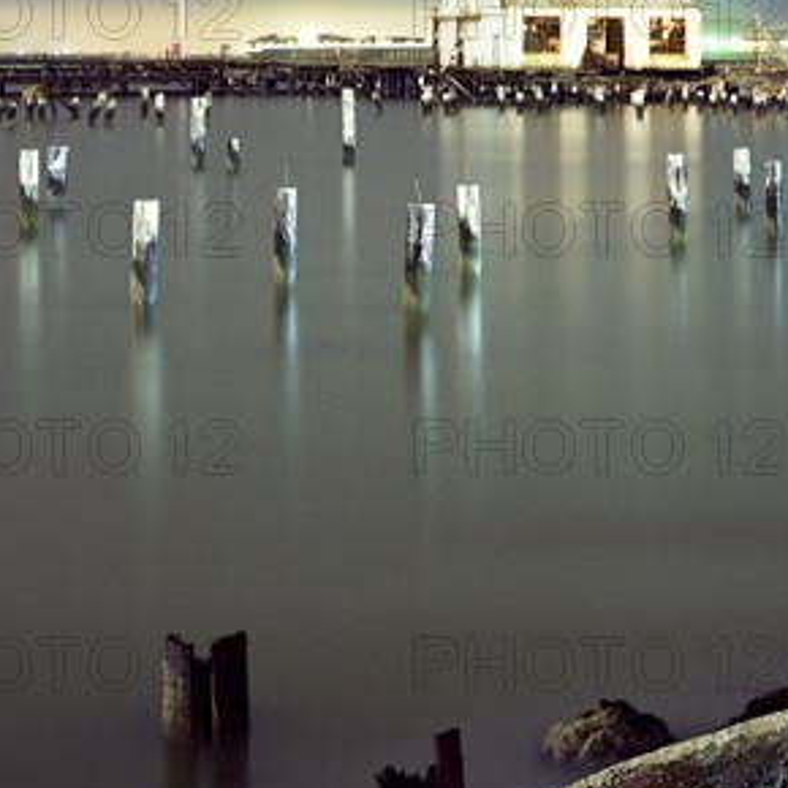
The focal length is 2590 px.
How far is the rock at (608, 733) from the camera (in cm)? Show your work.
Edge pixels: (543, 755), (658, 717)
Actual size ≈ 31.7 cm
Size in the image = sqrt((658 - 543)^2 + (755 - 717)^2) = 121 px
Depth = focal length * actual size / size in the image = 2590 * 31.7 / 121 = 678.5 cm
